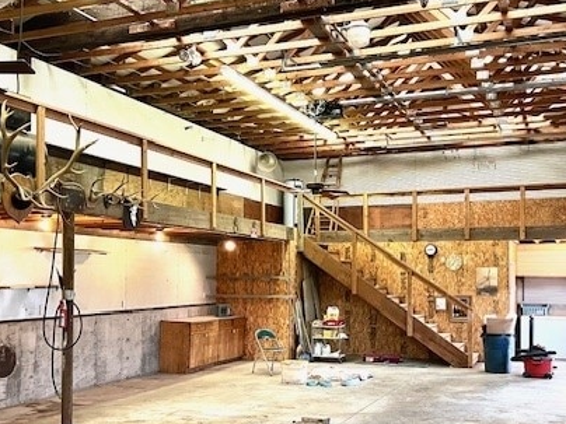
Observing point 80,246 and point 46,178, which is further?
point 80,246

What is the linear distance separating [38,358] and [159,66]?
4169 millimetres

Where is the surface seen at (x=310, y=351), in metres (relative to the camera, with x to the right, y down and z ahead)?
(0.53, 2.71, 11.72)

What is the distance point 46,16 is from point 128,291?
4.08 meters

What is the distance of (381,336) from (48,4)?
8.47m

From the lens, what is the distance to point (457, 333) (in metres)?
11.8

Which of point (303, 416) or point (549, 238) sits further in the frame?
point (549, 238)

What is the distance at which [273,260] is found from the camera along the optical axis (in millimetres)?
11597

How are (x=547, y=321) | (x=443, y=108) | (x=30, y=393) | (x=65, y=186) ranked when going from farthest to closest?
(x=547, y=321), (x=443, y=108), (x=30, y=393), (x=65, y=186)

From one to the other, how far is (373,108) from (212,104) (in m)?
2.70

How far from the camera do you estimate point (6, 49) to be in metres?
7.86

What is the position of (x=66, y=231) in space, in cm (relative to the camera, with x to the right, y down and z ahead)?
(-219, 21, 634)

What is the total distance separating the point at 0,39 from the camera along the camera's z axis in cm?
775

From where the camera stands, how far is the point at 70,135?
28.6 feet

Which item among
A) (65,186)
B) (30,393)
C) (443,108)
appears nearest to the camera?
(65,186)

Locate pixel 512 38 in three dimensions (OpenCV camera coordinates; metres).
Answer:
(2.71, -2.05, 7.34)

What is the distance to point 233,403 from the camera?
7.48 metres

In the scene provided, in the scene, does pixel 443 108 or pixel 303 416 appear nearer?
pixel 303 416

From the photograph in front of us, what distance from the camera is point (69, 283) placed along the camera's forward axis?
625cm

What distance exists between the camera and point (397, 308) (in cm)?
1101

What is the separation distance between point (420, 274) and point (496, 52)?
4563mm

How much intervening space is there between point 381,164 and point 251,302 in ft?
14.0

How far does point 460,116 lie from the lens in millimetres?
10794
